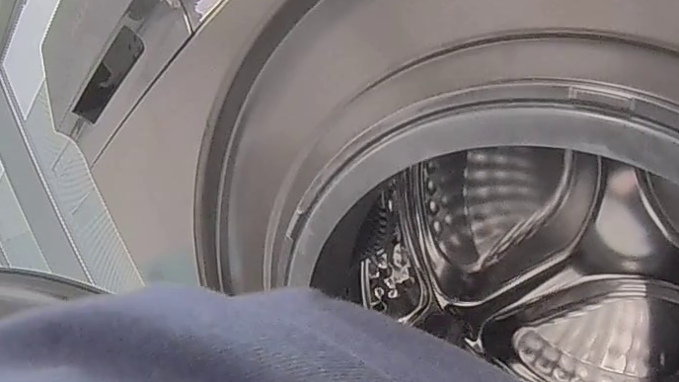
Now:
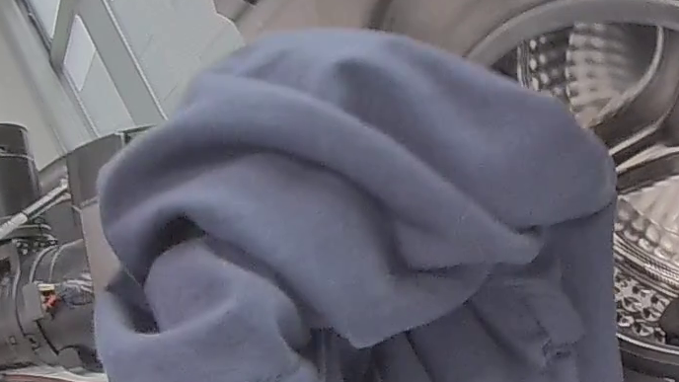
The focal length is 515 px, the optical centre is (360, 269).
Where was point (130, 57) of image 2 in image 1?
[33, 166]
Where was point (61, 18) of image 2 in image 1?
out of view
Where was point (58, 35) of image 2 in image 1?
out of view
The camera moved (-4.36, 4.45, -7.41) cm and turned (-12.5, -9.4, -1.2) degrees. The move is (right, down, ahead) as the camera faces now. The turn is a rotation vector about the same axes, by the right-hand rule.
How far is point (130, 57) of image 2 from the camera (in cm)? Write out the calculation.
In image 1: (33, 166)
Lens distortion: too large to triangulate
Estimated depth ≈ 240.3 cm
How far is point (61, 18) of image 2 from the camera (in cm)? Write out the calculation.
In image 1: out of view, so can't triangulate
Estimated depth ≈ 255.1 cm
